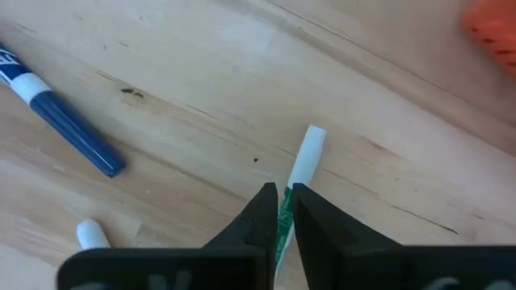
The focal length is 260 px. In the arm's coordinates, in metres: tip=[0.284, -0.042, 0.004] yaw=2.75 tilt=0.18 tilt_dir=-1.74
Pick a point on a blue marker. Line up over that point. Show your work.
Blue marker: at (52, 108)
Going straight down, the gripper lands at: (281, 178)
Offset right in the picture ≈ -0.102 m
Offset up in the picture ≈ 0.034 m
Picture right, in the arm's axes = (cos(yaw), sin(yaw)) = (cos(2.75), sin(2.75)) = (-0.924, 0.382)
Picture up, in the arm's axes = (-sin(yaw), cos(yaw)) = (-0.382, -0.924)
Move = offset right × picture right + offset up × picture up = -0.102 × (-0.924, 0.382) + 0.034 × (-0.382, -0.924) = (0.081, -0.070) m
New position = tip + move = (0.284, -0.042) + (0.081, -0.070) = (0.365, -0.112) m
Length of the move = √(0.081² + (-0.070)²) = 0.107 m
Lined up to begin with (within 0.02 m)? 0.107 ≥ 0.02, so no
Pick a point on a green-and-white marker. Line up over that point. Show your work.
Green-and-white marker: at (310, 150)
Going straight down, the gripper lands at: (281, 178)
Offset right in the picture ≈ 0.012 m
Offset up in the picture ≈ 0.016 m
Picture right, in the arm's axes = (cos(yaw), sin(yaw)) = (cos(2.75), sin(2.75)) = (-0.924, 0.382)
Picture up, in the arm's axes = (-sin(yaw), cos(yaw)) = (-0.382, -0.924)
Move = offset right × picture right + offset up × picture up = 0.012 × (-0.924, 0.382) + 0.016 × (-0.382, -0.924) = (-0.017, -0.010) m
New position = tip + move = (0.284, -0.042) + (-0.017, -0.010) = (0.267, -0.052) m
Length of the move = √((-0.017)² + (-0.010)²) = 0.01972 m
Lined up to begin with (within 0.02 m)? 0.01972 < 0.02, so yes
